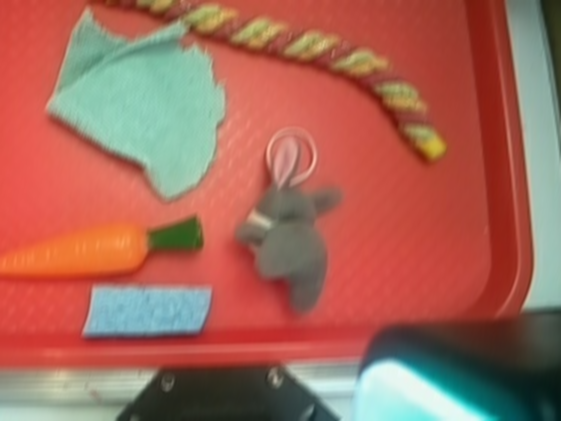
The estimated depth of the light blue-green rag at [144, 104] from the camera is 273 millimeters.
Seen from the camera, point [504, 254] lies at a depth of 317 millimeters.
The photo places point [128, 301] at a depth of 265 millimeters.
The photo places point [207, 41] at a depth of 300 millimeters.
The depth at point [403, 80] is 305 millimeters.
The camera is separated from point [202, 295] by 277 millimeters.
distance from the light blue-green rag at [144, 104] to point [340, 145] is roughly 118 millimeters
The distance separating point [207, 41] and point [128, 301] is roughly 161 millimeters.
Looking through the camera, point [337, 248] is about 303 millimeters away.
